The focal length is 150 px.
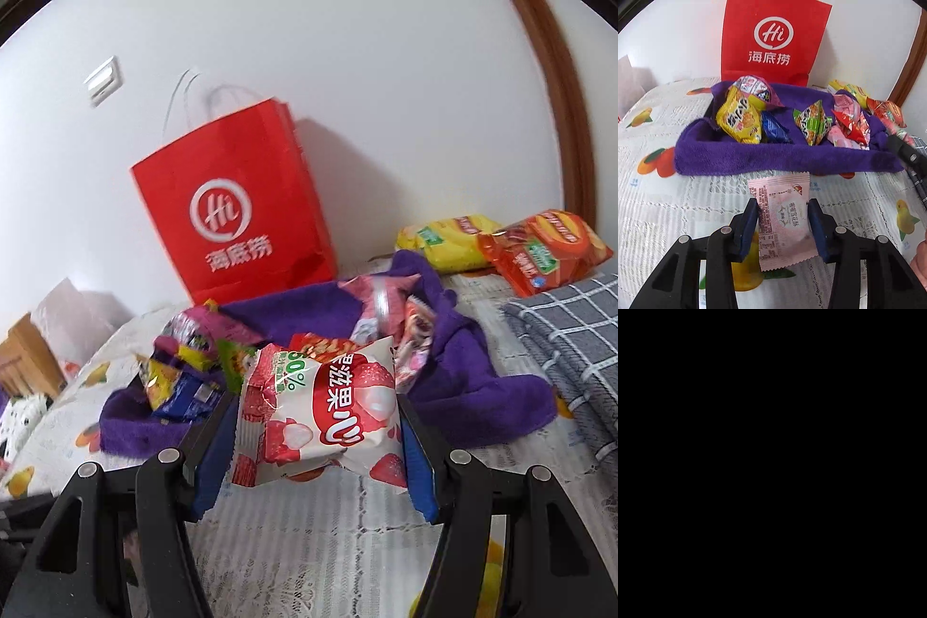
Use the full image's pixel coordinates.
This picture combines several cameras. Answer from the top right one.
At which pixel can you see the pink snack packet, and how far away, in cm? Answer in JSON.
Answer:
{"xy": [783, 214], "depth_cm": 10.8}

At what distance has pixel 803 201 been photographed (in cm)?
11.4

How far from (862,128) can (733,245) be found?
290mm

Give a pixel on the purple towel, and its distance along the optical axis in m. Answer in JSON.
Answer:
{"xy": [785, 157], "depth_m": 0.161}

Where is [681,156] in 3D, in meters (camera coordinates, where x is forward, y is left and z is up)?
(0.144, 0.105, 0.000)

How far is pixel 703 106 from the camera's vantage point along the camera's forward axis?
0.862ft

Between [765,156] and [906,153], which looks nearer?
[906,153]

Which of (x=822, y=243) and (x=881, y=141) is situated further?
(x=881, y=141)

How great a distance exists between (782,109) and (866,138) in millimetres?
172

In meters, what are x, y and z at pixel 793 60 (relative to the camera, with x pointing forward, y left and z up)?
(0.293, -0.044, 0.227)

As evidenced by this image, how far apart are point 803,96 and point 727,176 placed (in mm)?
252

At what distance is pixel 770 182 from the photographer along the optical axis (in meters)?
0.119

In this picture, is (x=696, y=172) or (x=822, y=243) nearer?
(x=822, y=243)

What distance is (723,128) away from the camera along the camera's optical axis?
0.634 feet

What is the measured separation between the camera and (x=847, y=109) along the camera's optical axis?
26.2 cm

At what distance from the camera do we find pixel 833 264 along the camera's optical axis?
0.340 ft

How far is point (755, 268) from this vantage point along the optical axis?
9.8cm

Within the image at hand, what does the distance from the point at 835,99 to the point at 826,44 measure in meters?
0.247

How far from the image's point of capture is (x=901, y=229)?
0.128 meters
